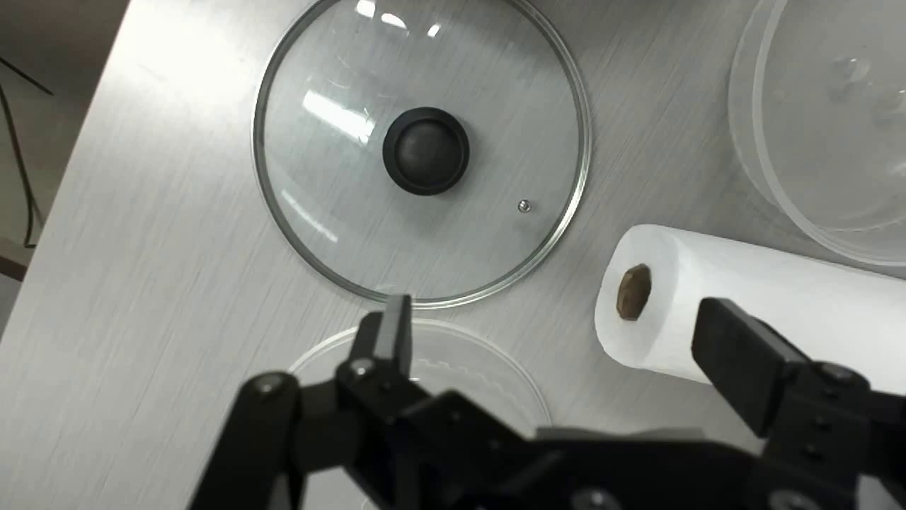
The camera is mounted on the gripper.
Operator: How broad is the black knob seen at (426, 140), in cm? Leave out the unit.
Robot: 5.8
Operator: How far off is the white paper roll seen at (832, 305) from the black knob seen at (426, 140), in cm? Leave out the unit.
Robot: 28.4
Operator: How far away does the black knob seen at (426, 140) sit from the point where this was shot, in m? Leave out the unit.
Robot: 0.341
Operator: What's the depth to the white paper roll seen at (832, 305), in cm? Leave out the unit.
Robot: 33.6
